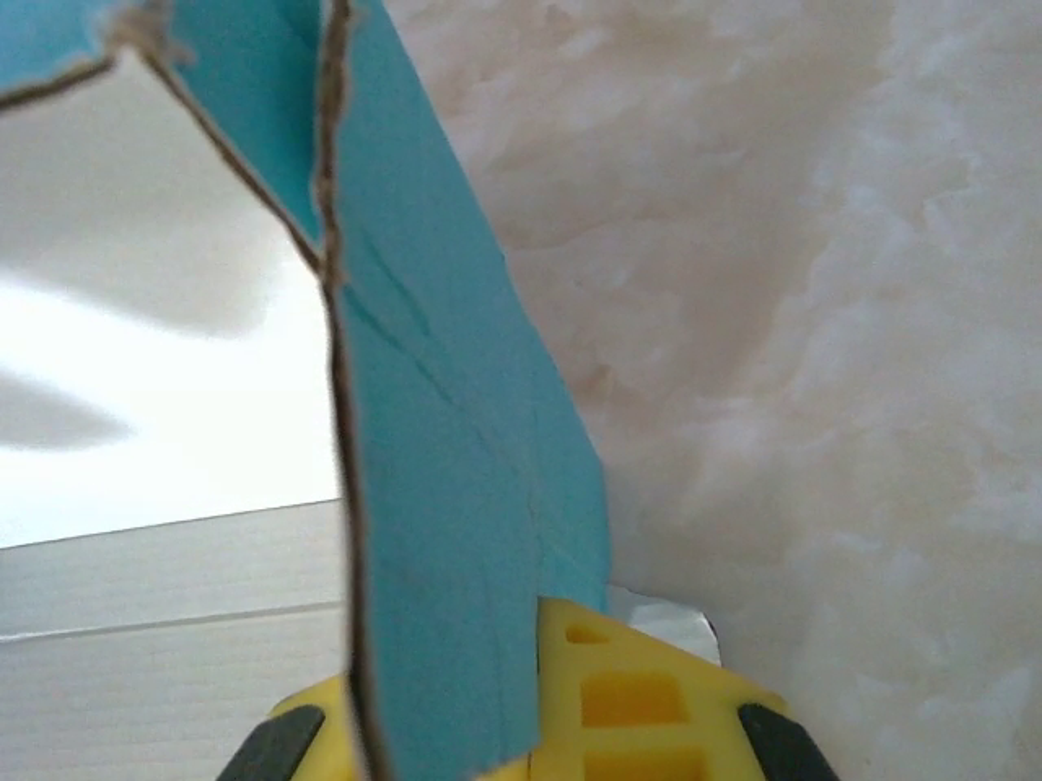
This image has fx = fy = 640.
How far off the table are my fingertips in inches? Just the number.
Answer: 2.0
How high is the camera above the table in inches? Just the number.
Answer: 5.8
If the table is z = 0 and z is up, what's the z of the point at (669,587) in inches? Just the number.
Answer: 0.0
